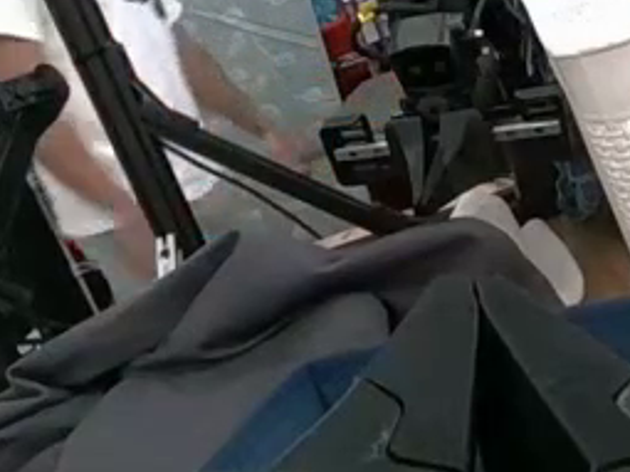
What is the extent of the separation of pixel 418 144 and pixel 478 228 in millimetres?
120

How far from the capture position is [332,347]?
1.305 feet

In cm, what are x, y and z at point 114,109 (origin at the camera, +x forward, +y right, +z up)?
(79.9, -19.3, 12.4)

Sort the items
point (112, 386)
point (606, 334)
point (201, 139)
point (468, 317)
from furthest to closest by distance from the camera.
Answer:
point (201, 139) > point (112, 386) > point (606, 334) > point (468, 317)

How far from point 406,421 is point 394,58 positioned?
529mm

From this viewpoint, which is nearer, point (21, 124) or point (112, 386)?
point (112, 386)

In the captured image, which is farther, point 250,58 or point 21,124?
point 250,58

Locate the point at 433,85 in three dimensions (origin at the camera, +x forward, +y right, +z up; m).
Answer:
(0.583, 0.088, 0.112)

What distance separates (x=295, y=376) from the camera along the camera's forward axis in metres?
0.311

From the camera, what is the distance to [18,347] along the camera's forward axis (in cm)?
97.4

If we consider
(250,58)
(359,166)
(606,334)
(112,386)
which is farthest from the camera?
(250,58)

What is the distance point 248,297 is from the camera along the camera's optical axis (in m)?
0.428

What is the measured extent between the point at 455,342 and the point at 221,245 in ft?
1.178

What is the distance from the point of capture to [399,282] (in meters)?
0.441

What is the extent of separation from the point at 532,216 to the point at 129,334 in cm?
37.3

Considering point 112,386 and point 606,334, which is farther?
point 112,386

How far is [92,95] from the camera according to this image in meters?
0.800

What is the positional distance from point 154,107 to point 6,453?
0.449 m

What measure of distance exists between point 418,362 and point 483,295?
2.2cm

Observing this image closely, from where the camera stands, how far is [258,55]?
2.817m

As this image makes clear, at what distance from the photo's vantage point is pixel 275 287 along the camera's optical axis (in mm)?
426

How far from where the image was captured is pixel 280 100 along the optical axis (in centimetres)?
282.8

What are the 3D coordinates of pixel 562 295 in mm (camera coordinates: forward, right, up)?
(553, 174, -41)
